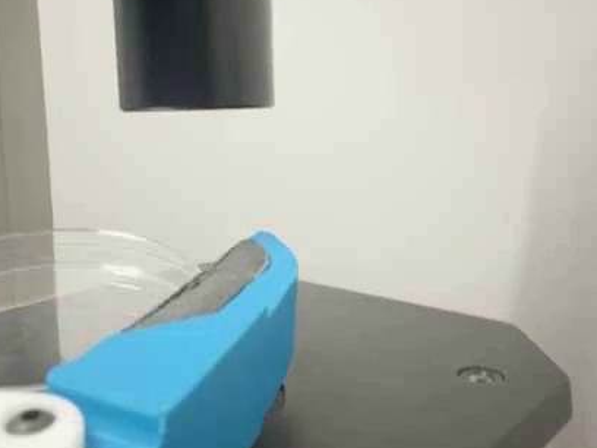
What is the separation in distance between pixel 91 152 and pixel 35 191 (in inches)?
12.43

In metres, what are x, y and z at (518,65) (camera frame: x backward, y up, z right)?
(-0.322, 0.079, 0.109)

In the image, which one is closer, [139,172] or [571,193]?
[571,193]

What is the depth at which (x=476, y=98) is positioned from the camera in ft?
1.114

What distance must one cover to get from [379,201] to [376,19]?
10.7 centimetres

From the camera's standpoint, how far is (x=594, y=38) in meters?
0.298

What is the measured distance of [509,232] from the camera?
1.133 ft

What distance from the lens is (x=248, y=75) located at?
6.31 inches

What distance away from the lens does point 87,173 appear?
1.943 ft

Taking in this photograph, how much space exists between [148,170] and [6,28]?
27.8 cm

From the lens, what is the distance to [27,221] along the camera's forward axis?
0.274 meters

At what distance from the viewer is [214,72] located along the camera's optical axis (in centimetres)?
15.5

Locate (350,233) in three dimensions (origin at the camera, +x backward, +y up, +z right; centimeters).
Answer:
(-41.4, -0.6, 3.3)

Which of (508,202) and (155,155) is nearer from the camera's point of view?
(508,202)

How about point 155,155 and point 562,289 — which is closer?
point 562,289

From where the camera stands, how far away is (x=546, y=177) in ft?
1.074

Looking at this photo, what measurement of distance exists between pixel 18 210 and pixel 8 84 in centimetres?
5.4
